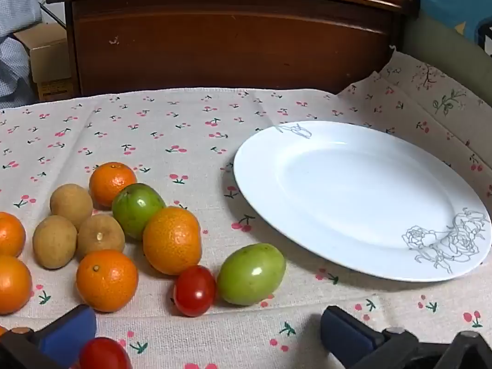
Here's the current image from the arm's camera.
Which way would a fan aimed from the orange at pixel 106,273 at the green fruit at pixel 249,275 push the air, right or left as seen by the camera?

right

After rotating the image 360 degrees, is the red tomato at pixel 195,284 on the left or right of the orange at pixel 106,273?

right

